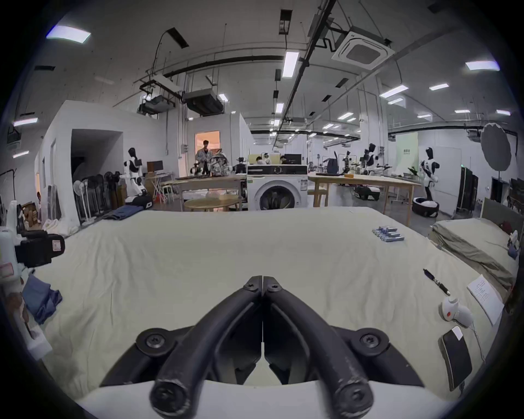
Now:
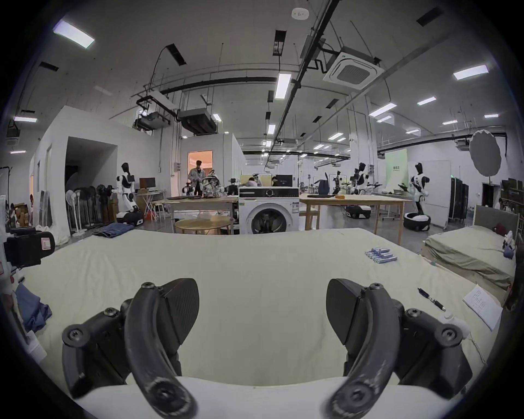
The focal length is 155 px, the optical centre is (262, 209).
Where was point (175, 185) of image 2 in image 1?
[183, 166]
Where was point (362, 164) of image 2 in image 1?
[372, 145]
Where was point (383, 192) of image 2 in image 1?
[393, 174]
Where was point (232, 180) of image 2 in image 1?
[240, 159]
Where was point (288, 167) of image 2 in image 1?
[297, 147]
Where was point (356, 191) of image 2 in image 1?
[366, 172]
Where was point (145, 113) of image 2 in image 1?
[149, 97]
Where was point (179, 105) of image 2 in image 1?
[184, 87]
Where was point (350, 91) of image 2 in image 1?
[360, 71]
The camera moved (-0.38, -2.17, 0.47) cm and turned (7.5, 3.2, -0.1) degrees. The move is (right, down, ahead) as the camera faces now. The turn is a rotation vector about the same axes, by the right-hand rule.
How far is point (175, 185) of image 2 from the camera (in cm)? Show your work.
Same point in image 1: (183, 166)
Lens distortion: too large to triangulate
Estimated depth ≈ 566.9 cm
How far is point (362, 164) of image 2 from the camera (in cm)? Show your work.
Same point in image 1: (372, 145)
Lens distortion: too large to triangulate
Estimated depth ≈ 364.6 cm
